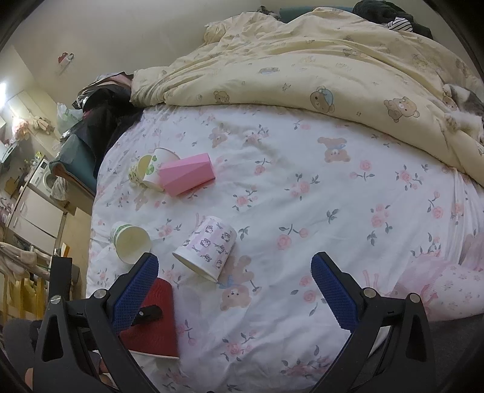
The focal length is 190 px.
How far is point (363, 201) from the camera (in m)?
0.211
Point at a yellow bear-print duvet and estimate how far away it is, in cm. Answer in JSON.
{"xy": [343, 66], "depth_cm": 28.5}
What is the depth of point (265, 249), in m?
0.246
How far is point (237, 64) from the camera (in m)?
0.474
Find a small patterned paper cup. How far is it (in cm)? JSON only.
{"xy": [204, 253], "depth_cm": 21.2}
